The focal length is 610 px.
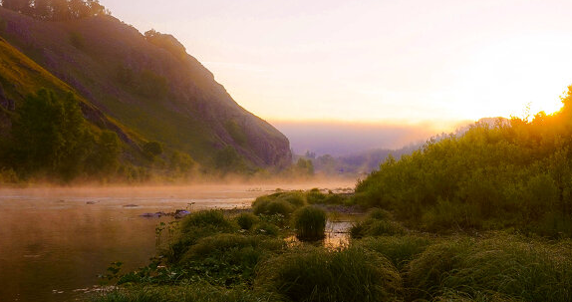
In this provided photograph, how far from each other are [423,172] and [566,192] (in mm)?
11134

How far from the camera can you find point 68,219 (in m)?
38.3

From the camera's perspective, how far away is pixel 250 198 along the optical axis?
7601 cm

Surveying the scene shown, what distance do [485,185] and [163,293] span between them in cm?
2175

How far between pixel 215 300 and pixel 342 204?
3971 cm

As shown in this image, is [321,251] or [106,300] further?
[321,251]

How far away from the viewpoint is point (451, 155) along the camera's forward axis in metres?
33.7

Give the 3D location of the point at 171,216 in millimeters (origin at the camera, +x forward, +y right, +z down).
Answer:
(41726, -7775, 4487)

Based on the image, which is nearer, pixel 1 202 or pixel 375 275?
pixel 375 275

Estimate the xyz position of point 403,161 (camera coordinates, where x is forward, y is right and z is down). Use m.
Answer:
(42.64, 8.30, 0.77)

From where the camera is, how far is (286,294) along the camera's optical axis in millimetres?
11124

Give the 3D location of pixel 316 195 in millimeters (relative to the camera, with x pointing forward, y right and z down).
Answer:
(59369, 3016, 4377)

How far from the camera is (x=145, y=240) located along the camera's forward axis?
27.9 meters

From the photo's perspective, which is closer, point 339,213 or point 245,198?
point 339,213

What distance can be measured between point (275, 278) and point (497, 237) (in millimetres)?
6631

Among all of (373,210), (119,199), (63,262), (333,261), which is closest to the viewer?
(333,261)

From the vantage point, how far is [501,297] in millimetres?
9425

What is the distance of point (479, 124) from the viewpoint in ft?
121

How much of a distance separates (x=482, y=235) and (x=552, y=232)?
6.42 metres

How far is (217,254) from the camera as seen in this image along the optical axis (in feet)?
60.8

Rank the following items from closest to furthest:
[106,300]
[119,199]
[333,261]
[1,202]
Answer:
[106,300] < [333,261] < [1,202] < [119,199]

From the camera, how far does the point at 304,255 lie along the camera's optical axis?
12.1 metres

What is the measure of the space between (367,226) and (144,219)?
18.2 meters
